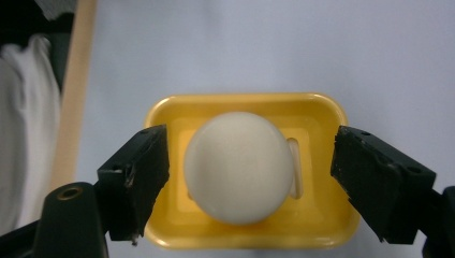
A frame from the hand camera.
**Question:** What would you say the width of the round cream soap bar is?
**Answer:** Approx. 0.061m.

**Question:** what depth is the round cream soap bar at
**Answer:** Approx. 0.128m.

